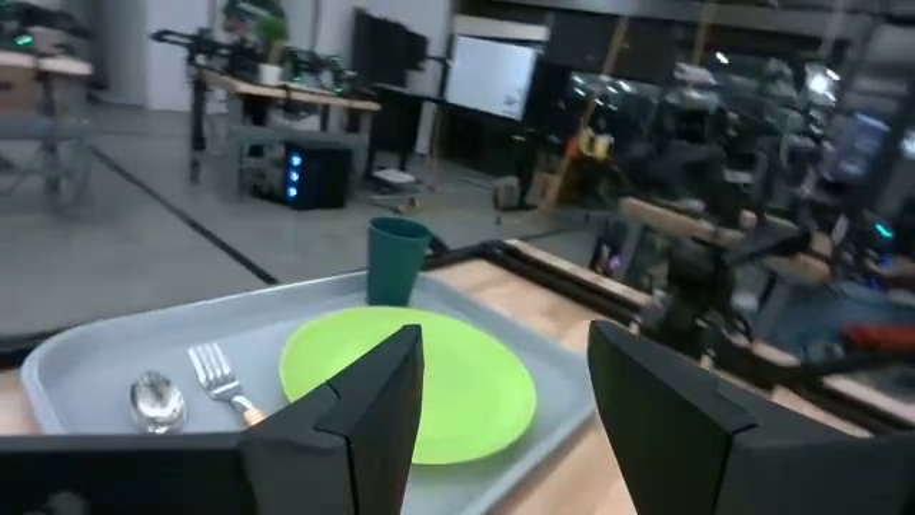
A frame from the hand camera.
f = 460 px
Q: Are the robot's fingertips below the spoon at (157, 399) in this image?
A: No
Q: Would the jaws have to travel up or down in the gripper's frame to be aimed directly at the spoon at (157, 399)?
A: Down
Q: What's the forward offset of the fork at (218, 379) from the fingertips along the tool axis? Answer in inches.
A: 10.5 in
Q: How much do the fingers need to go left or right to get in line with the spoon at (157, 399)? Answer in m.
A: 0.261 m to the left
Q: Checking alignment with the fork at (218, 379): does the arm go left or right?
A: Left
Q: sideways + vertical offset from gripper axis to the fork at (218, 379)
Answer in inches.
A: 9.4 in to the left; 7.6 in down
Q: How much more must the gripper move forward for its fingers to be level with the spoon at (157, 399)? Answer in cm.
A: 21.9 cm
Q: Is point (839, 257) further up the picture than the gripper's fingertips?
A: Yes
